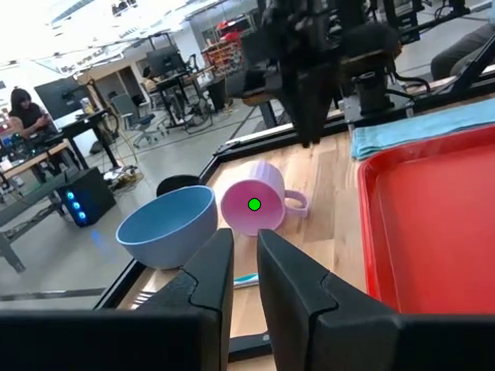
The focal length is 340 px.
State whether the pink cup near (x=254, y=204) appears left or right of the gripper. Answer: My answer: right.
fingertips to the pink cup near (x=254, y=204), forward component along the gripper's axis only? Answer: I'd say 317 mm.
